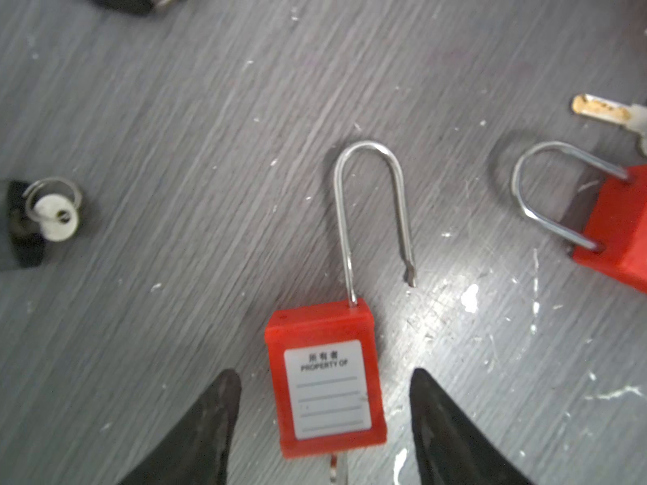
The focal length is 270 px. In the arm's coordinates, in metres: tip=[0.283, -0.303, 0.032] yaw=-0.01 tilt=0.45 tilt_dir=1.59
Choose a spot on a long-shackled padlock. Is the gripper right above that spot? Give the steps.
Long-shackled padlock: pixel (326, 320)
Going straight down, the gripper lands at: (319, 385)
Offset right in the picture ~ 0.002 m
Offset up in the picture ~ 0.021 m
Picture right, in the arm's axes = (cos(yaw), sin(yaw)) = (cos(-0.01), sin(-0.01)) = (1.000, -0.010)
Picture up, in the arm's axes = (-sin(yaw), cos(yaw)) = (0.010, 1.000)
Move = offset right * picture right + offset up * picture up = 0.002 * (1.000, -0.010) + 0.021 * (0.010, 1.000) = (0.002, 0.021) m
Goal = tip + move = (0.283, -0.303) + (0.002, 0.021) = (0.285, -0.282) m
Distance to move = sqrt(0.002**2 + 0.021**2) = 0.021 m
Lined up (within 0.02 m)? 0.021 >= 0.02, so no
